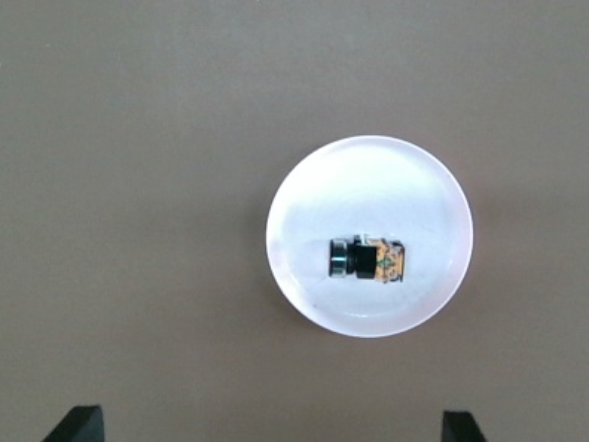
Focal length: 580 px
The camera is 526 mm above the table.
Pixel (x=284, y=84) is 0 mm above the table.
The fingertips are 374 mm off the table.
